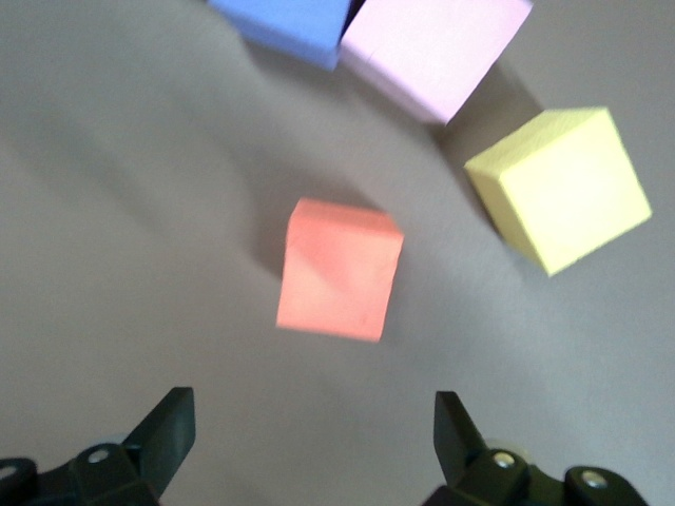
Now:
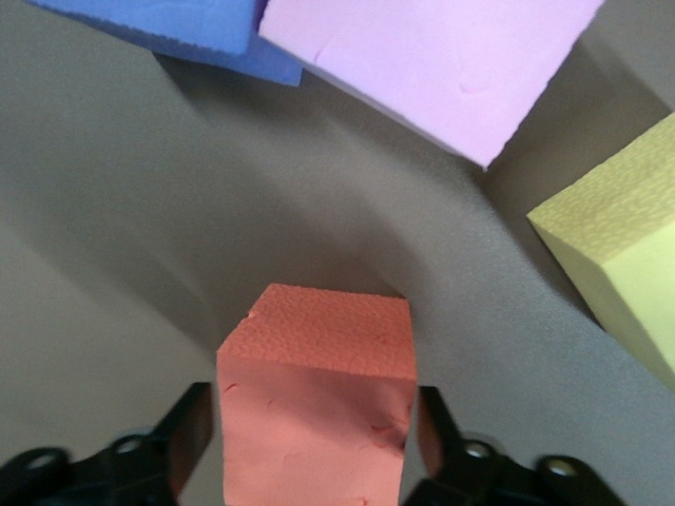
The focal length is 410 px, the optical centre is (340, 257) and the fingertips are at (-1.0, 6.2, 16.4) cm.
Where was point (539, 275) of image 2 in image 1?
[468, 203]
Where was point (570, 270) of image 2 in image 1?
[484, 197]
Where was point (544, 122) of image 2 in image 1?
[476, 109]
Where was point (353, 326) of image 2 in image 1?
[359, 218]
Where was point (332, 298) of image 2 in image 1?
[343, 208]
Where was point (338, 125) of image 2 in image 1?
[356, 98]
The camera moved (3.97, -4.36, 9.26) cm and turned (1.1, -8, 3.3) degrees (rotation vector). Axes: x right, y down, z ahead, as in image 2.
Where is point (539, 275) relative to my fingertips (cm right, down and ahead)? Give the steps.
Same point in image 1: (468, 203)
Lens distortion: small
With the camera's turn undone = (468, 203) rotated by (-1.1, 8, -3.3) degrees = (530, 199)
Shift in y = 199 − 275 = -76 px
Pixels from centre = 199 − 257 = -58 px
Depth = (focal length × move down − pixels from centre × move ahead) ÷ shift = (410 × (-4.36) − (-58) × 9.26) ÷ (-76) = (-1787.6 − (-537.08)) ÷ (-76) = -1250.52 ÷ (-76) = 16.5 cm
Right of the camera = (x − centre x) × depth ÷ focal length = (539 − 340) × 16.5 ÷ 410 = 8.0 cm
Down from the camera = (y − centre y) × depth ÷ focal length = (275 − 257) × 16.5 ÷ 410 = 0.7 cm
From the fingertips = (right, down, depth) − fingertips = (8.0, 0.7, 16.5) − (-1.0, 6.2, 16.4) = (9.0, -5.5, 0.1) cm
Would closing now pinch that exact spot? no
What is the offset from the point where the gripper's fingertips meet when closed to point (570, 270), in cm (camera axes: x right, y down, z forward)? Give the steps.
Same point in image 1: (484, 197)
Lens distortion: small
With the camera's turn undone = (484, 197) rotated by (-1.1, 8, -3.3) degrees = (548, 191)
Shift in y = 191 − 270 = -79 px
Pixels from centre = 191 − 257 = -66 px
Depth = (focal length × move down − pixels from centre × move ahead) ÷ shift = (410 × (-4.36) − (-66) × 9.26) ÷ (-79) = (-1787.6 − (-611.16)) ÷ (-79) = -1176.44 ÷ (-79) = 14.9 cm
Right of the camera = (x − centre x) × depth ÷ focal length = (570 − 340) × 14.9 ÷ 410 = 8.4 cm
Down from the camera = (y − centre y) × depth ÷ focal length = (270 − 257) × 14.9 ÷ 410 = 0.5 cm
From the fingertips = (right, down, depth) − fingertips = (8.4, 0.5, 14.9) − (-1.0, 6.2, 16.4) = (9.4, -5.7, -1.5) cm
Would closing now pinch that exact spot? no
